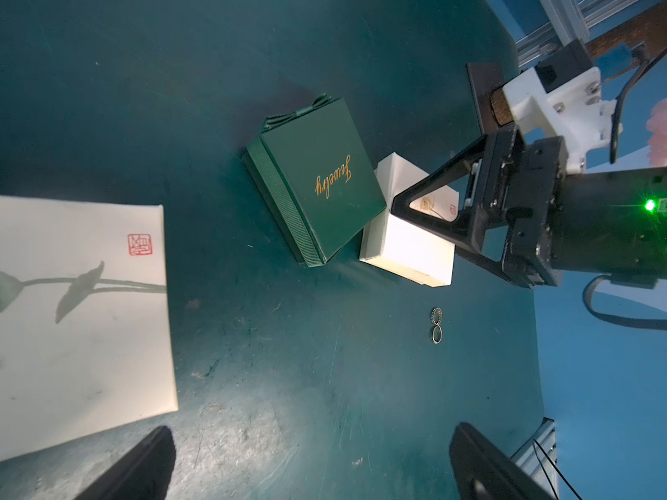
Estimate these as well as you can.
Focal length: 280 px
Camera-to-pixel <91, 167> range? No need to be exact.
Approx. 13 centimeters.
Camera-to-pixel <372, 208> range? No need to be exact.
Approx. 22 centimeters.
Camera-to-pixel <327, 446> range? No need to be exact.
Approx. 21 centimeters.
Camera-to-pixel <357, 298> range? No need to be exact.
Approx. 25 centimeters.
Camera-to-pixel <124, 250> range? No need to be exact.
Approx. 11 centimeters.
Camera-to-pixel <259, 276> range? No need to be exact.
Approx. 19 centimeters.
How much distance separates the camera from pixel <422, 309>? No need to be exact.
Approx. 31 centimeters.
